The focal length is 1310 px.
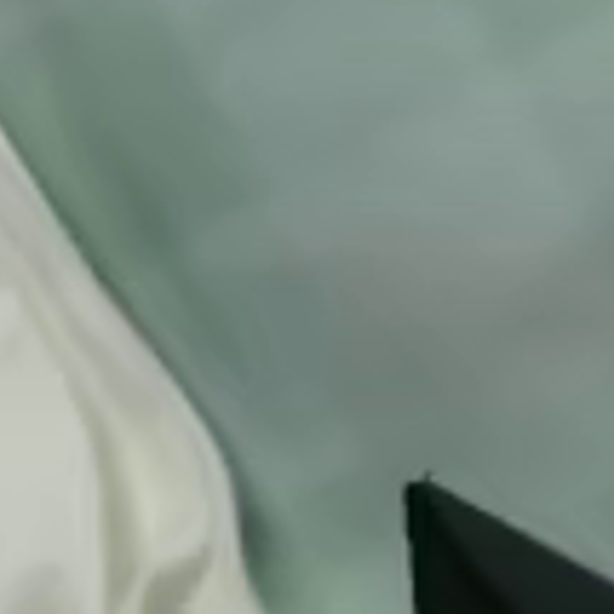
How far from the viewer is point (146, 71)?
0.188 meters

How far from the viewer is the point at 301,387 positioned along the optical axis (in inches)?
7.45

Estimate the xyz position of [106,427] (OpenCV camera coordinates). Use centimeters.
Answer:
(-3.1, 1.9, 20.3)

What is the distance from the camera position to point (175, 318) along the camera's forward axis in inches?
7.72

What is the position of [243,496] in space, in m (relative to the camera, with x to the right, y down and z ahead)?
(-0.010, 0.028, 0.198)

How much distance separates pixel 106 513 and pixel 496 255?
0.251 feet

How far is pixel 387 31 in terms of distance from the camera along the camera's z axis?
0.562 feet

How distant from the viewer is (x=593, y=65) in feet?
0.530

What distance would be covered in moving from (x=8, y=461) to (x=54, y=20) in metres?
0.072

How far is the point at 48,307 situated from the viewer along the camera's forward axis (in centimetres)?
20.2

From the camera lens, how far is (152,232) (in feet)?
0.638

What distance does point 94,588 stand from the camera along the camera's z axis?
207mm

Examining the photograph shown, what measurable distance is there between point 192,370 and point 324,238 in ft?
0.102

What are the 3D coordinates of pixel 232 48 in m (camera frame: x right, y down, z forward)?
(-0.010, -0.035, 0.178)

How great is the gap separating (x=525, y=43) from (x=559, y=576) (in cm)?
6.4

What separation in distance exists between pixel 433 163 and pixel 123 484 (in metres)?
0.071

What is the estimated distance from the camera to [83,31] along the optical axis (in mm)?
191

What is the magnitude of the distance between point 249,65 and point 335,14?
1.4 cm
